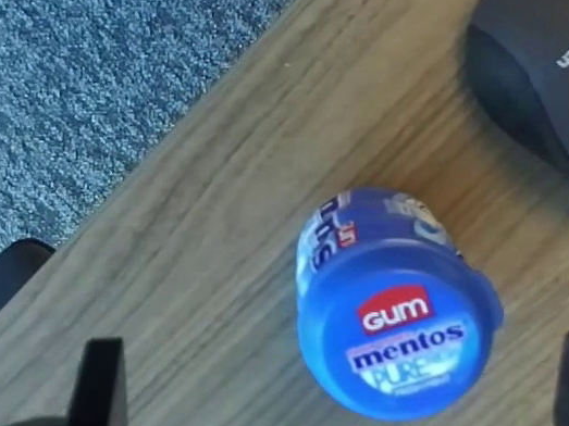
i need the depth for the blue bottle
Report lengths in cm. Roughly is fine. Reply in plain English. Close to 22 cm.
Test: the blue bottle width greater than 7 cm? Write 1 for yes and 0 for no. 0
